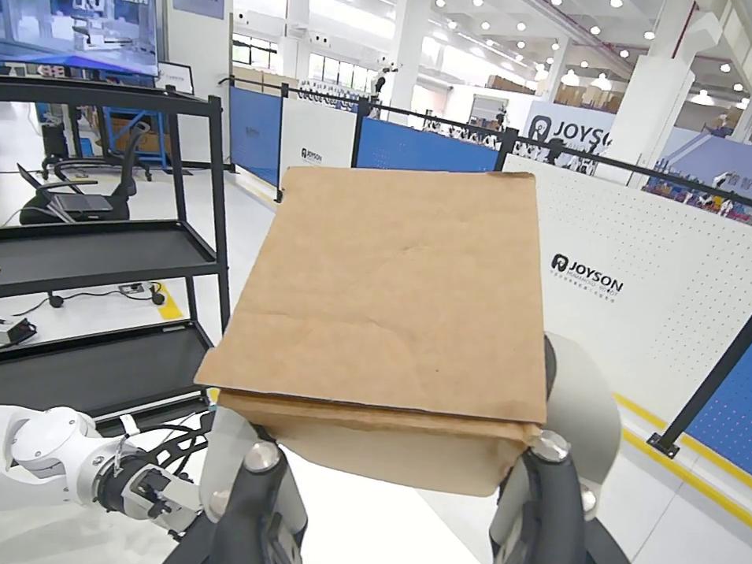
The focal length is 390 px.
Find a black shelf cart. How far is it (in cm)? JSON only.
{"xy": [76, 256], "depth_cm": 77.9}
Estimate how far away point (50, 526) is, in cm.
45.6
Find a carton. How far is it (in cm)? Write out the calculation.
Location: (390, 335)
Opposite edges: (227, 327), (543, 336)
Apparent size = √((543 - 227)² + (336 - 327)²) = 316 px
True size ≈ 7.8 cm
Distance from the camera = focal length · true size / apparent size = 390 · 7.8 / 316 = 9.6 cm
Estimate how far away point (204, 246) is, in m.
0.91
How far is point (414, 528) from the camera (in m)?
0.57
